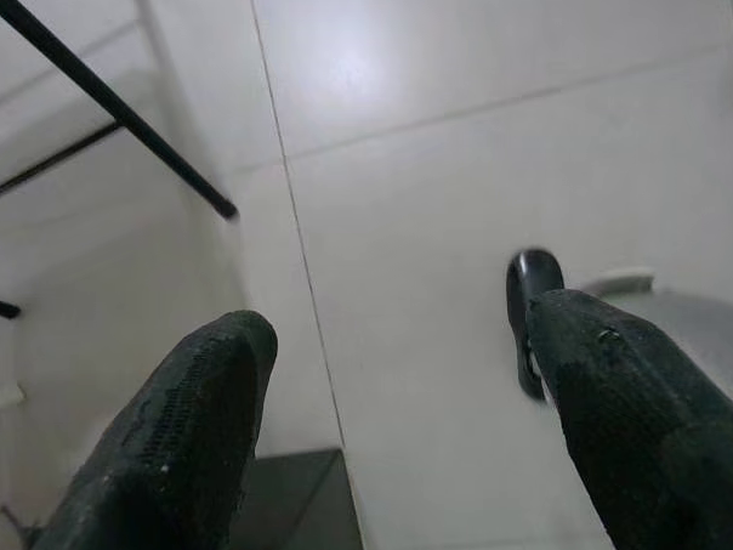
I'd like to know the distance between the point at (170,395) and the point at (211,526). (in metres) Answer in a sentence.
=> The real-world distance between the point at (170,395) and the point at (211,526) is approximately 0.019 m.
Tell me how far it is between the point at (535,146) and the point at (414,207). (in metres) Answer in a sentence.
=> Going straight from the point at (535,146) to the point at (414,207) covers 0.174 m.
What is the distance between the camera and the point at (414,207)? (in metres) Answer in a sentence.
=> The estimated depth of the point at (414,207) from the camera is 0.664 m.
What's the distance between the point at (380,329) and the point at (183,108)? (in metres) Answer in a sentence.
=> A string stretched from the point at (380,329) to the point at (183,108) would measure 0.461 m.
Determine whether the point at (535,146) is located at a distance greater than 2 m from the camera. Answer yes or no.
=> No.
